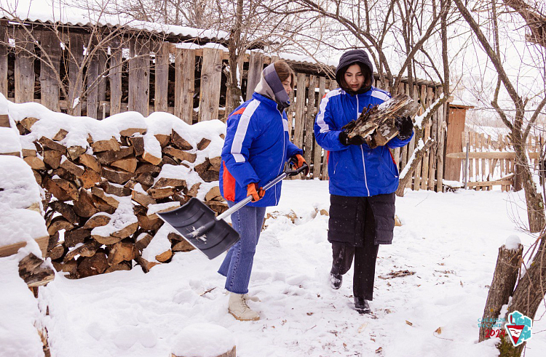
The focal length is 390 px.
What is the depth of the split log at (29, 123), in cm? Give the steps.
Edge pixels: (36, 118), (28, 131)
True size ≈ 13.3 cm
Size in pixels = √((36 - 28)² + (131 - 118)²) = 15 px
Depth = focal length × true size / size in pixels = 390 × 13.3 / 15 = 345.8 cm
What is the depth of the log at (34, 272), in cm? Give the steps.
Edge pixels: (23, 257), (46, 284)
True size ≈ 15.6 cm
Size in pixels = √((46 - 23)² + (284 - 257)²) = 35 px
Depth = focal length × true size / size in pixels = 390 × 15.6 / 35 = 173.8 cm
